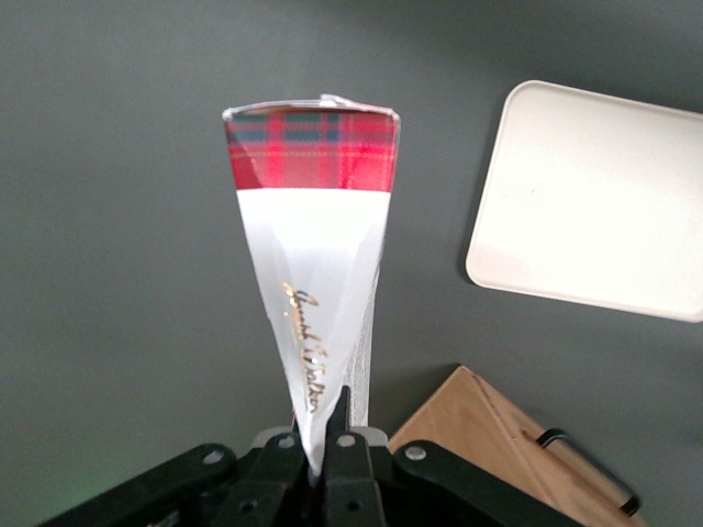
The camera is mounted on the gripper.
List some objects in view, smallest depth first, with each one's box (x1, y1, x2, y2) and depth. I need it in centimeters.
- wooden box: [389, 366, 646, 527]; 52.0 cm
- white tray: [467, 81, 703, 322]; 55.8 cm

